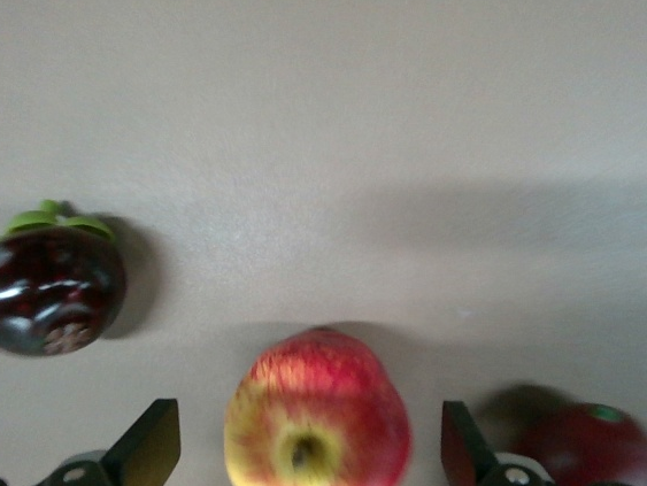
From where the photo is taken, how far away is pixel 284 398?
15.4 cm

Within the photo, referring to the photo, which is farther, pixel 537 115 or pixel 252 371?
pixel 537 115

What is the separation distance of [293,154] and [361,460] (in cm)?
13.4

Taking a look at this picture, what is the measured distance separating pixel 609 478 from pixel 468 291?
3.47 inches

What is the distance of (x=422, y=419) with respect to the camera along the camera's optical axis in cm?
21.0

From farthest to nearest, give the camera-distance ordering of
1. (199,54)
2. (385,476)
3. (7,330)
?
(199,54), (7,330), (385,476)

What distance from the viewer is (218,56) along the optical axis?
214 mm

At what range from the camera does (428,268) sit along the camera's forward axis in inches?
8.12

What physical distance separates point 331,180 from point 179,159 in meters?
0.07

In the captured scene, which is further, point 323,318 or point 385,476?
point 323,318

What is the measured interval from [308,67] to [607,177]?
0.473 feet

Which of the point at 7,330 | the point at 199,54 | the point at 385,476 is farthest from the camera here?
the point at 199,54

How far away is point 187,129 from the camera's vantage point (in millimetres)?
218

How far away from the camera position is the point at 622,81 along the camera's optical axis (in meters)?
0.19

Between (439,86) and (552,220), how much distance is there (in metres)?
0.08

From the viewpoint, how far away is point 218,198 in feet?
0.71

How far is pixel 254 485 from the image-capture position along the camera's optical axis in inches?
6.15

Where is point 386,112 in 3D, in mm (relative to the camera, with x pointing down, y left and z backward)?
(-60, -29, -205)

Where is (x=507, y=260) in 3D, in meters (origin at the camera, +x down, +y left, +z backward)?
(0.008, -0.084, -0.201)

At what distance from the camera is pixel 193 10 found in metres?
0.21

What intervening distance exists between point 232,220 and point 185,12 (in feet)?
0.33

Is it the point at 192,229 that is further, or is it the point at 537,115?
the point at 192,229

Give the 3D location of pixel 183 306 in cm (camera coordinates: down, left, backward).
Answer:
(3.2, 7.0, -22.3)
